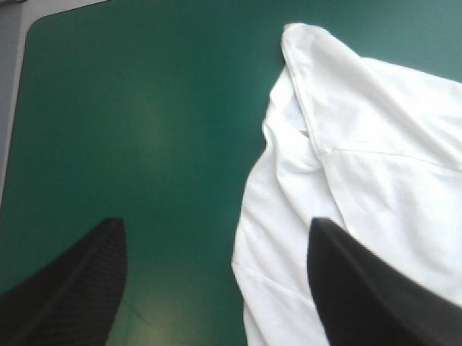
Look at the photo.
(1) The T-shirt near [371, 157], relative to the gripper: left side or right side?
Solution: right
(2) Is the T-shirt near [371, 157] still farther away than 20 cm along the line the tool tip is pointing? (Y/N)
Solution: Y
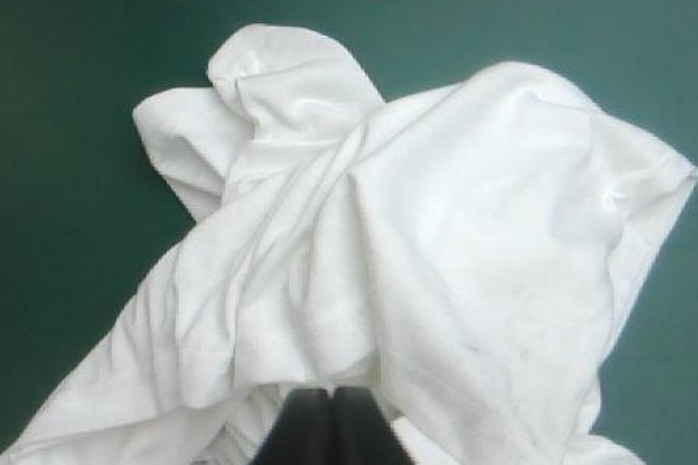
(3) The T-shirt near [460, 263], relative to the gripper: left side or right side?
Solution: right
(4) Is the T-shirt near [460, 263] still farther away than 7 cm along the line the tool tip is pointing? (Y/N)
Solution: Y
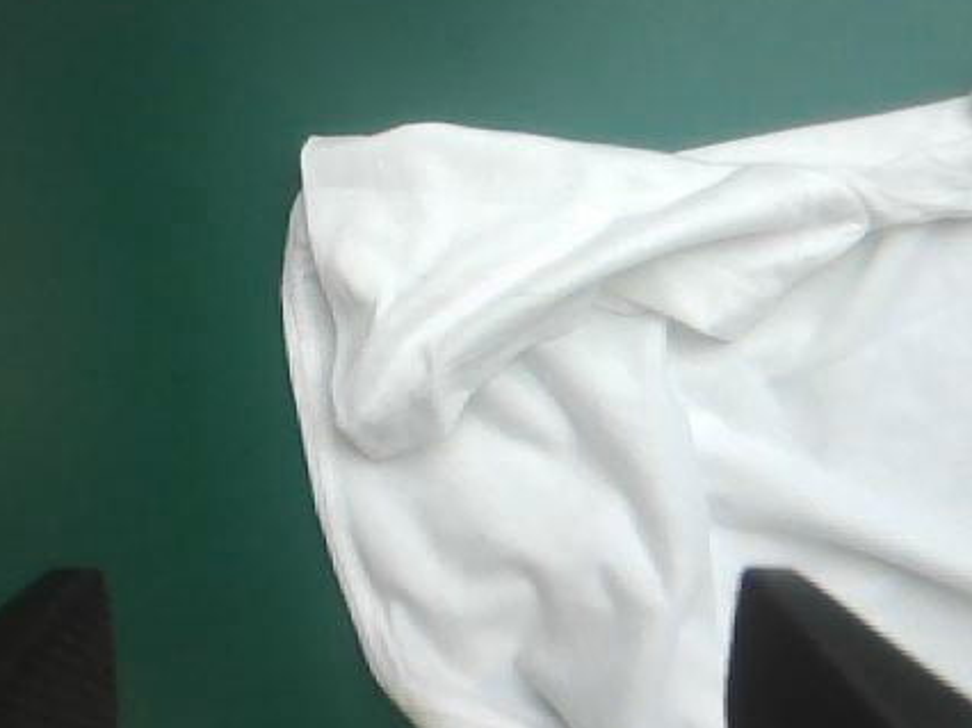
(5) The T-shirt near [610, 386], relative to the gripper: left side or right side?
Solution: right
(6) Is the T-shirt near [610, 386] still farther away than 36 cm along the line the tool tip is pointing? (Y/N)
Solution: N
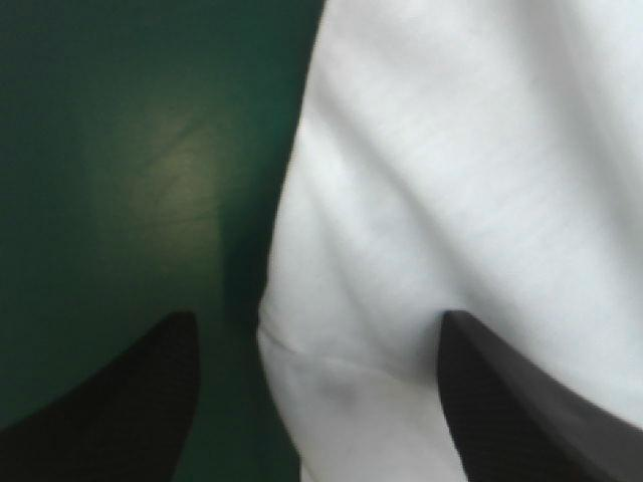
(7) The T-shirt near [452, 181], relative to the gripper: left side or right side?
Solution: right
